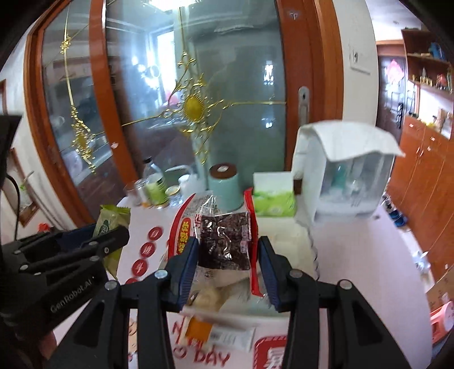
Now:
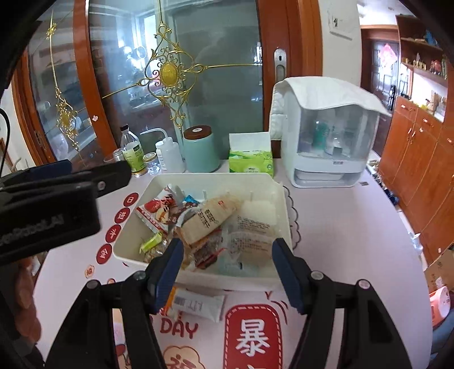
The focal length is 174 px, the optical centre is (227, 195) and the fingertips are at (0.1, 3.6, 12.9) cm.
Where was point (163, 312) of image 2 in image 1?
[198, 345]
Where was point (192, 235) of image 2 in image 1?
[223, 277]
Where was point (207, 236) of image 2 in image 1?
[238, 279]
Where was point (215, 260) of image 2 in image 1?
[247, 300]
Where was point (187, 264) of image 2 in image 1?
[221, 303]
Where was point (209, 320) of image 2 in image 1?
[240, 351]
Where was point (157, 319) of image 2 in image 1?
[192, 350]
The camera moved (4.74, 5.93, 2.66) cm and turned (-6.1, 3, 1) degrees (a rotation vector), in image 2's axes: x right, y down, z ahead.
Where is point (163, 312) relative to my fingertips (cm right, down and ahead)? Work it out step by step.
Match in image 1: (198, 345)
Lens distortion: too large to triangulate
Estimated depth ~ 24.0 cm
Right of the camera ~ -11.2 cm
Down from the camera ~ 20.6 cm
Offset = (right, down, depth) - fingertips = (-11.2, 20.6, 24.0) - (0.1, 3.6, 12.9) = (-11.3, 17.0, 11.1) cm
Between the fingers? no
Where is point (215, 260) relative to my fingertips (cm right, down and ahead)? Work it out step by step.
Match in image 1: (247, 300)
Lens distortion: too large to triangulate
Estimated depth ~ 26.6 cm
Right of the camera ~ -1.9 cm
Down from the camera ~ 10.5 cm
Offset = (right, down, depth) - fingertips = (-1.9, 10.5, 26.6) - (0.1, 3.6, 12.9) = (-2.0, 6.9, 13.7) cm
Between the fingers? no
